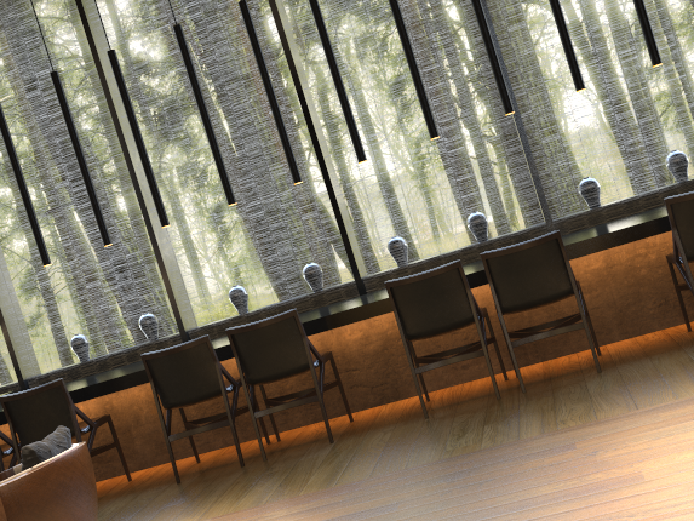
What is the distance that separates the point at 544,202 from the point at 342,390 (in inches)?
90.5

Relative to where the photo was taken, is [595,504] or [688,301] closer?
[595,504]

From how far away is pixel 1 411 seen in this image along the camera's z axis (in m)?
7.23

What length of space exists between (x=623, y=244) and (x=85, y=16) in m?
4.64

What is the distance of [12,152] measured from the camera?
745cm

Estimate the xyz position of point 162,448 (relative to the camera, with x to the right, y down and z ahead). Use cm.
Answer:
(-129, 132, 741)

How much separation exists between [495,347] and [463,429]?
113cm

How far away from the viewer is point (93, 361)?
8.80 meters

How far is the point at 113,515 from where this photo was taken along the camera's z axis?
6.13 meters

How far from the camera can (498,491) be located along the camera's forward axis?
4.29m

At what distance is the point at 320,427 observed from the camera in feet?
23.0

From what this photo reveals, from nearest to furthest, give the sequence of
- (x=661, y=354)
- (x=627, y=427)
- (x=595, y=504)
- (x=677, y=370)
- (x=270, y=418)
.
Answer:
(x=595, y=504), (x=627, y=427), (x=677, y=370), (x=661, y=354), (x=270, y=418)

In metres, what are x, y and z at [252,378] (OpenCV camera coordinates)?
(-0.58, 0.72, 6.52)

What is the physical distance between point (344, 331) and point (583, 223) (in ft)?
7.00

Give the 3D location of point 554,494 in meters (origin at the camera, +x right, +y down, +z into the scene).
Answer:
(0.77, 0.87, 4.03)

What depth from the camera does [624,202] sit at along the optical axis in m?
8.04

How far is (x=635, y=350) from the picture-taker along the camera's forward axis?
6.41 metres

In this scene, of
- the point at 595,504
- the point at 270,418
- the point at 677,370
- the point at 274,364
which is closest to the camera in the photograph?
the point at 595,504

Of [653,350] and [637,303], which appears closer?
[653,350]

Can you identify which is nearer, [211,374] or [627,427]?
[627,427]

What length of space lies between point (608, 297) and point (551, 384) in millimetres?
996

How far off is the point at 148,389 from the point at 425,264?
235 centimetres

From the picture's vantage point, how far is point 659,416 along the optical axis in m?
4.73
